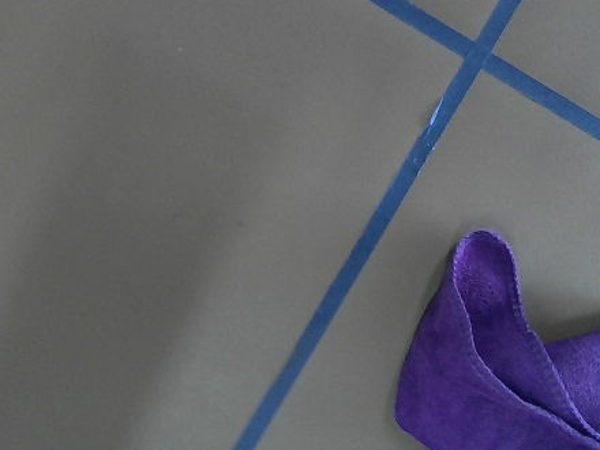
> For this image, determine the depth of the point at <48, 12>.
0.316 m
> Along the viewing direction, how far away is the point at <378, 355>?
0.337 m
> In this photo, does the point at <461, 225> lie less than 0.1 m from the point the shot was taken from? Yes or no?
no
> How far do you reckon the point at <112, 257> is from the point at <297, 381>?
0.116 m
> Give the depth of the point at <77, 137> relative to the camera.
0.323 m
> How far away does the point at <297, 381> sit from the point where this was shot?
0.338 m
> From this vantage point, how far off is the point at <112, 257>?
0.330 m
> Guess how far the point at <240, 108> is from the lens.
0.322 m
